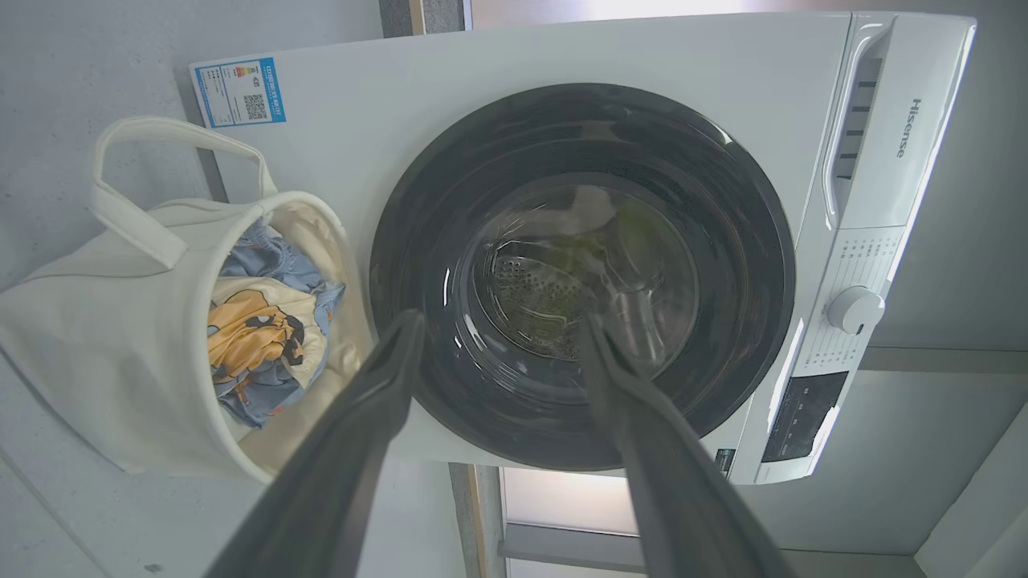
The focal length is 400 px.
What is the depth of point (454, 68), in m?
0.403
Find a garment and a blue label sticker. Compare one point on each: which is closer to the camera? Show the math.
Garment: at (266, 338), depth ≈ 37.6 cm
Blue label sticker: at (241, 91), depth ≈ 44.7 cm
Compare the depths: 37.6 < 44.7
Answer: garment
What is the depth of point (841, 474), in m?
1.615
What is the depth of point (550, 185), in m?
0.451
